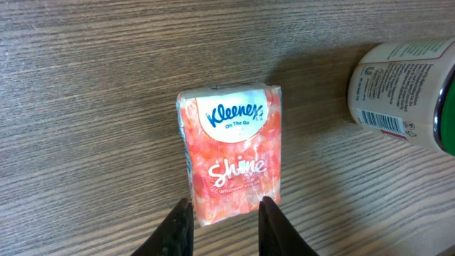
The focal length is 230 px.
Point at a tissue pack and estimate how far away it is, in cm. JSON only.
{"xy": [231, 153], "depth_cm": 11.8}
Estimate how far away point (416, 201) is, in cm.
24.6
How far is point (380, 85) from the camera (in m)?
0.143
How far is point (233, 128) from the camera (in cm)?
11.5
